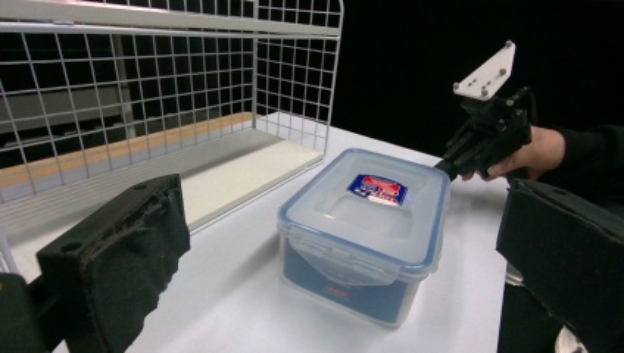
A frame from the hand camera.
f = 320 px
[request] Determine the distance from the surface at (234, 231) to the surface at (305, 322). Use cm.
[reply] 12.9 cm
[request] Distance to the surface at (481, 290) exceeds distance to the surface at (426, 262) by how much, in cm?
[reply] 7.2 cm
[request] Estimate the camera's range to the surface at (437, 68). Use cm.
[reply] 70.9 cm
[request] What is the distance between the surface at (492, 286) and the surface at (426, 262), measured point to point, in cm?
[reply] 12.8 cm
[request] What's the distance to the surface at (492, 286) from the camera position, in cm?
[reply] 30.0 cm
